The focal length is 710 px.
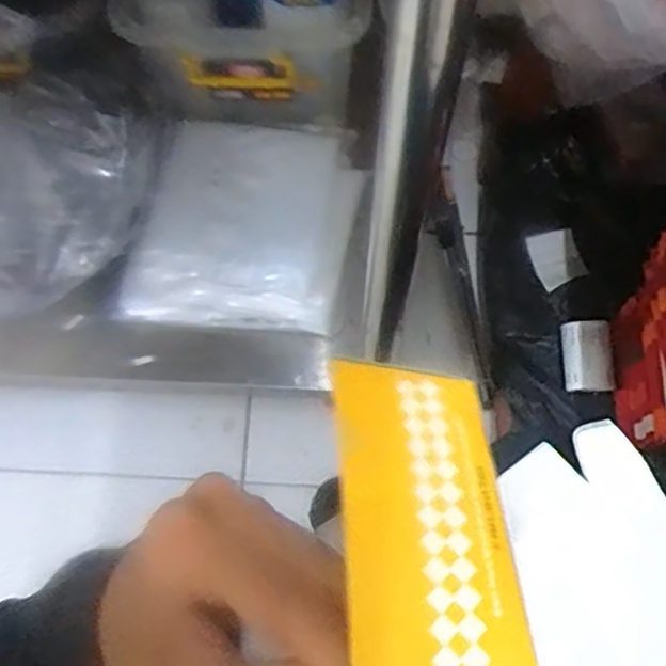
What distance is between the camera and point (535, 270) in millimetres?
922

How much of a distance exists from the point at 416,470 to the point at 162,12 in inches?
28.16

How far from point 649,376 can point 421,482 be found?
26.72 inches

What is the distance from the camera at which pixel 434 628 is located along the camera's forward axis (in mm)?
181

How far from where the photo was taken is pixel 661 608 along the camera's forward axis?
0.408 meters

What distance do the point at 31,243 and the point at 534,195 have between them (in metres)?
0.672

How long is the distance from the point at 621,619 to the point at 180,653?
0.306m

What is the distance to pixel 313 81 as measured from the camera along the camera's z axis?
0.835 m

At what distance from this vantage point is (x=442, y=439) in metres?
0.215

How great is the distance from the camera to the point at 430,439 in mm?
214

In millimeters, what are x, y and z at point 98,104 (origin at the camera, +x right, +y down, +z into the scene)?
(-255, -249, 773)

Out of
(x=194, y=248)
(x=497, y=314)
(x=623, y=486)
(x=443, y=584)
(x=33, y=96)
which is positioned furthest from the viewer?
(x=497, y=314)

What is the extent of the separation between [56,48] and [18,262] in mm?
231

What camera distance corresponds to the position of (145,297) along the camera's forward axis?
861 mm

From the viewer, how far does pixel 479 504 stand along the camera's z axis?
7.97 inches

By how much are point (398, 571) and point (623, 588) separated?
0.952ft

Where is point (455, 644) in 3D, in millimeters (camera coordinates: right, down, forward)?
(31, 79, 180)

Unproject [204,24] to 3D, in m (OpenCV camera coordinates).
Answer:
(-0.141, -0.339, 0.779)

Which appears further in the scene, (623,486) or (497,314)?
(497,314)

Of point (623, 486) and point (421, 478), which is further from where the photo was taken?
point (623, 486)

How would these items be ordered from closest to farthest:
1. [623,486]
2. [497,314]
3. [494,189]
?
[623,486] < [497,314] < [494,189]

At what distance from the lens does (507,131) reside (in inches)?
41.74

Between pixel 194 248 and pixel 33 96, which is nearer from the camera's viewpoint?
pixel 33 96
